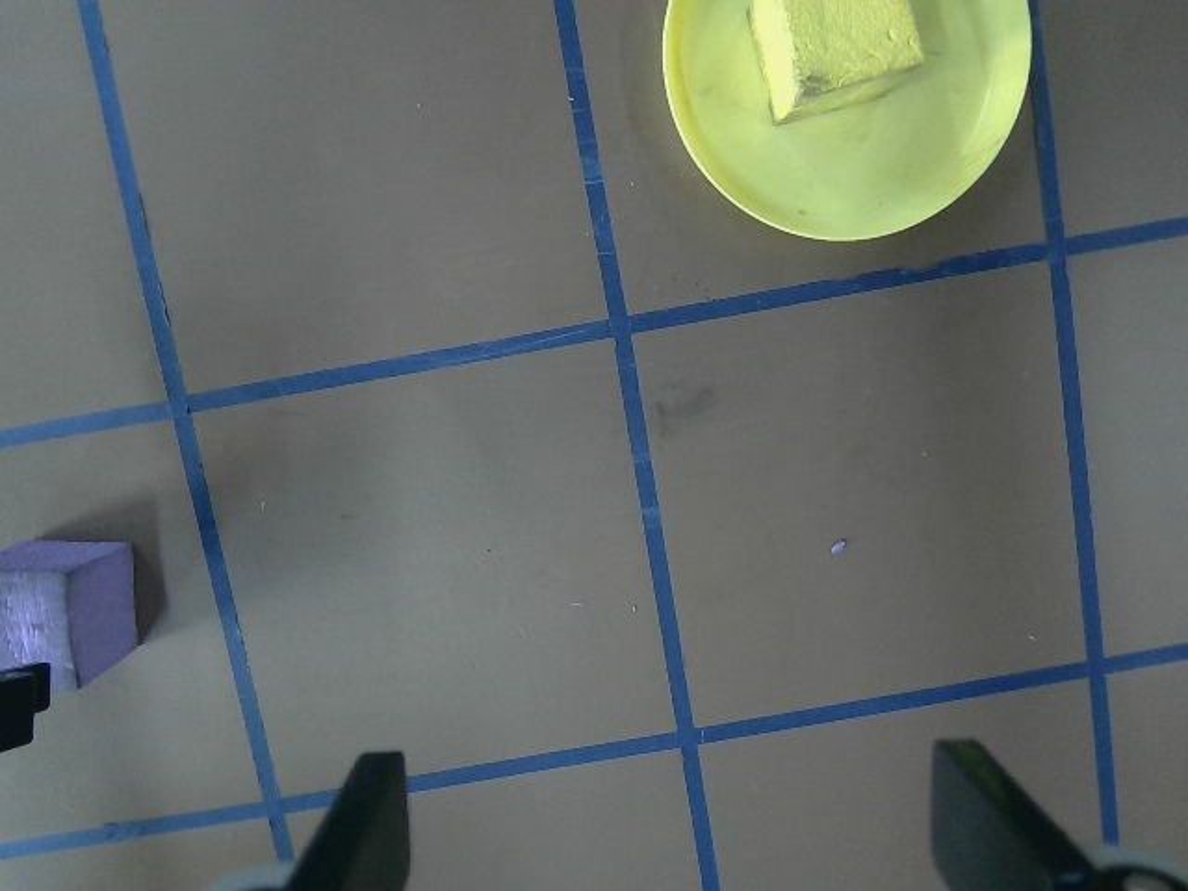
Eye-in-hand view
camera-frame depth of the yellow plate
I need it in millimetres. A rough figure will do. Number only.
451
